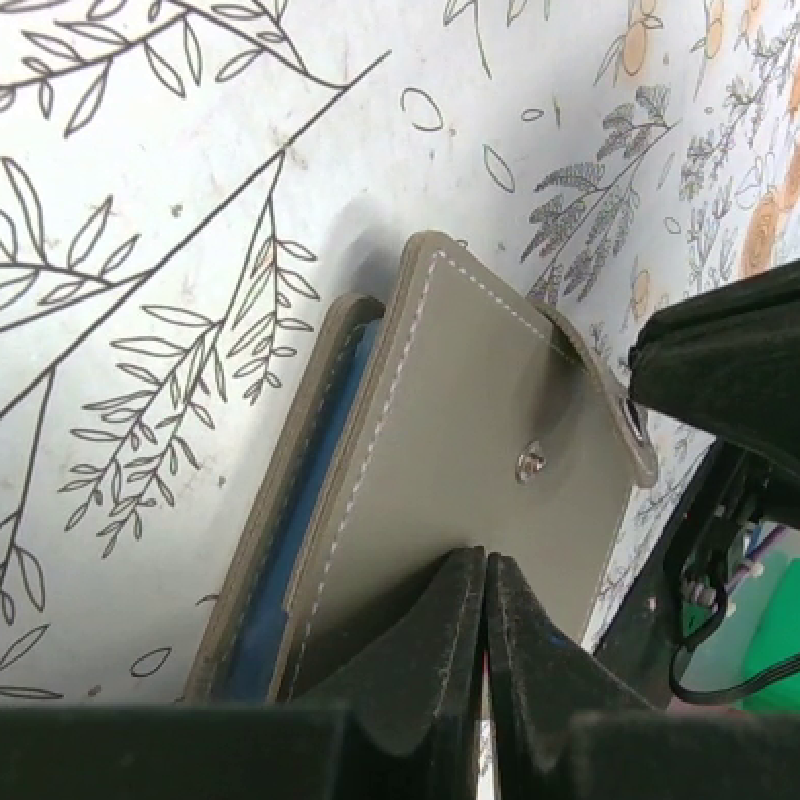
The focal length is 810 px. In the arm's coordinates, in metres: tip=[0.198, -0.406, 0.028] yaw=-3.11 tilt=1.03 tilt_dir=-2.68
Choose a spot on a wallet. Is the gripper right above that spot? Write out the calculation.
Wallet: pixel (458, 421)
Spot straight below the gripper: (415, 542)
Error right in the picture ~ -0.005 m (measured in the arm's xy plane; from this camera angle, the point appears right of the landing spot)
Error up in the picture ~ 0.031 m
Picture right, in the arm's axes = (cos(yaw), sin(yaw)) = (cos(-3.11), sin(-3.11)) = (-1.000, -0.032)
Picture up, in the arm's axes = (-sin(yaw), cos(yaw)) = (0.032, -1.000)
Move = error right * picture right + error up * picture up = -0.005 * (-1.000, -0.032) + 0.031 * (0.032, -1.000) = (0.006, -0.031) m
Goal = tip + move = (0.198, -0.406) + (0.006, -0.031) = (0.204, -0.437) m
Distance to move = sqrt(0.006**2 + (-0.031)**2) = 0.032 m
Lined up (within 0.02 m)? 0.032 >= 0.02, so no
